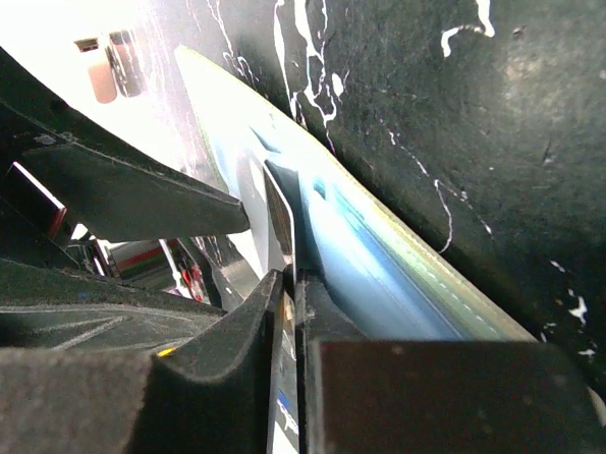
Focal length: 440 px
1. How far off is the spot at pixel (x=274, y=67) from whoever took this picture?
0.124 m
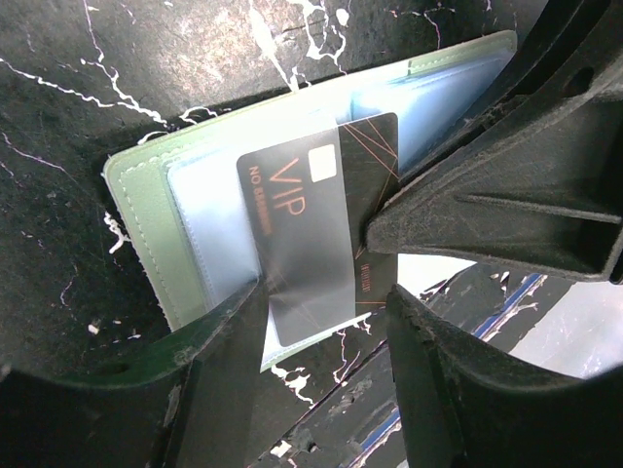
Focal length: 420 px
2. How far off is the spot at pixel (x=247, y=425) from whoever took this picture?
0.121 m
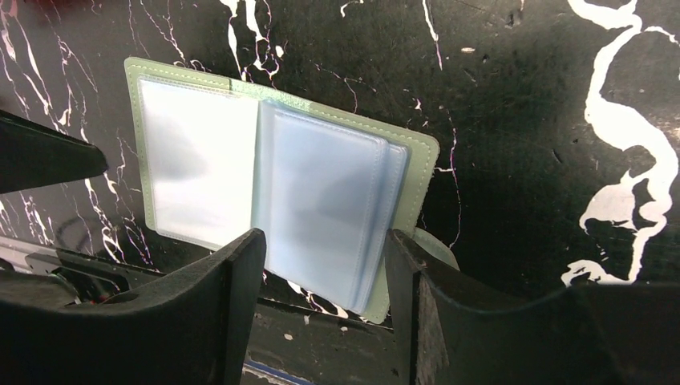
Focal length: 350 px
3. How far off is the spot at pixel (x=606, y=133) from whoever took this picture?
0.109 m
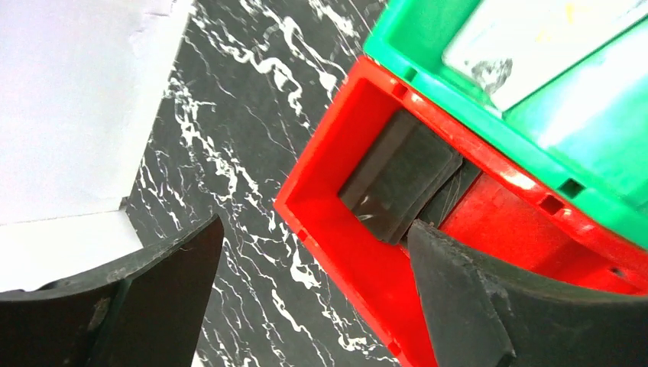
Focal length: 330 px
4. How far off is the spot at pixel (x=238, y=274) from whoever took this picture?
0.402 m
